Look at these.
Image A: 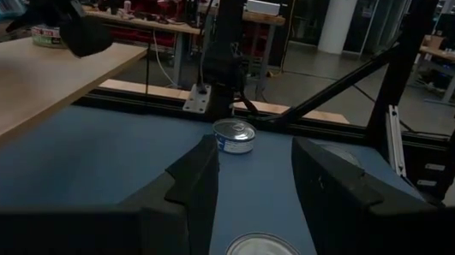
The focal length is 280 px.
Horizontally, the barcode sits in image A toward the left.
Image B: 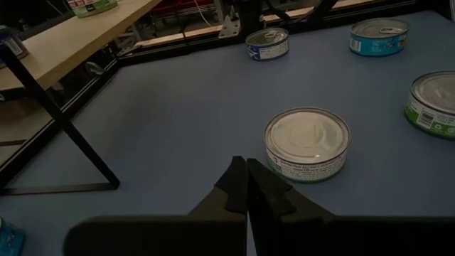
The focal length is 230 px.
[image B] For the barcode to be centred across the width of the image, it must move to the left.
